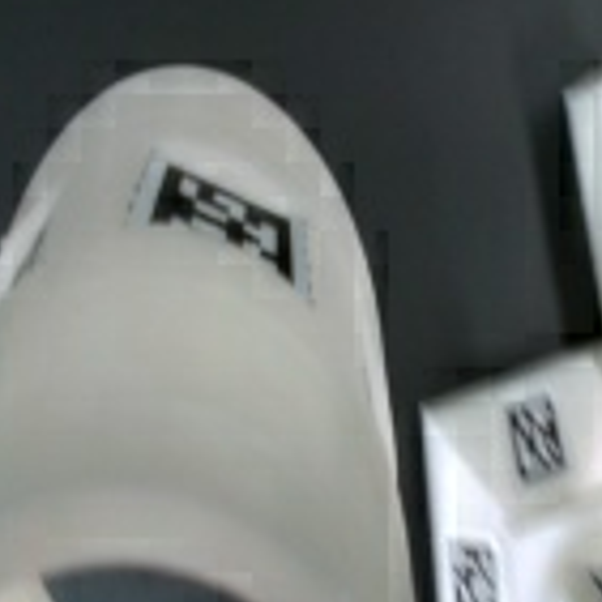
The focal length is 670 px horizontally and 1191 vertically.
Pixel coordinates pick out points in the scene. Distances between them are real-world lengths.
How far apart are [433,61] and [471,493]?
0.10 m

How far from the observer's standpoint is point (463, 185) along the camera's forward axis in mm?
285

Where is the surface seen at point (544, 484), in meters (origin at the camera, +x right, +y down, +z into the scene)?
(0.102, 0.043, 0.273)

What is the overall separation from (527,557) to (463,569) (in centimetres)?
5.5

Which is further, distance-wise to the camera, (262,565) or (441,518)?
(441,518)

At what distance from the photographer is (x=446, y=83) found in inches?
11.06

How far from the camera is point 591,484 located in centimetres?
27.2

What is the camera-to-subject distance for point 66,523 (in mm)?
73

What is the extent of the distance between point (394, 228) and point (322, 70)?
0.156 ft

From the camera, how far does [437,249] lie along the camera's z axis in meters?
0.29

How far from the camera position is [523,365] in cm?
29.2

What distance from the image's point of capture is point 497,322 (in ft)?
0.95

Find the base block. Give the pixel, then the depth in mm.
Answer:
(527, 454), 277 mm

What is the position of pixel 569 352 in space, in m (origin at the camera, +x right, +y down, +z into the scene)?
(0.120, 0.013, 0.292)

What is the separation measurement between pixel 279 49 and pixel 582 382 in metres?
0.15

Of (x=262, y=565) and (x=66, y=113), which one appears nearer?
(x=262, y=565)

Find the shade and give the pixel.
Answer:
(177, 403)

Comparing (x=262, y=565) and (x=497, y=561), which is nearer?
(x=262, y=565)

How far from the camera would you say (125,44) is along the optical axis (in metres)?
0.28
